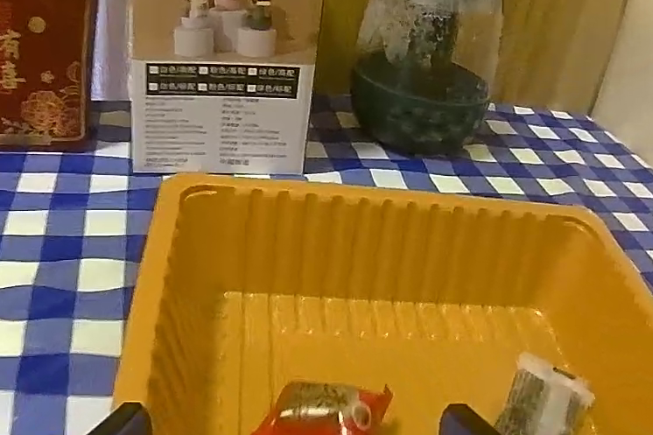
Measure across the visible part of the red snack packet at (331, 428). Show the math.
Real size ≈ 5.1 cm
Endpoints: (262, 422), (376, 433)
Size in pixels = √((376 - 262)² + (433 - 422)²) = 115 px
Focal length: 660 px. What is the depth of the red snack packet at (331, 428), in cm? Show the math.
Distance = focal length × real size / size in pixels = 660 × 5.1 / 115 = 29.3 cm
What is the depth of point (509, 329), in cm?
39.1
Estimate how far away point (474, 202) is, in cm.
38.3
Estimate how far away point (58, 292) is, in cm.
36.4
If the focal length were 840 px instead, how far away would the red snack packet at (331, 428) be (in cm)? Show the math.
Distance = focal length × real size / size in pixels = 840 × 5.1 / 115 = 37.3 cm
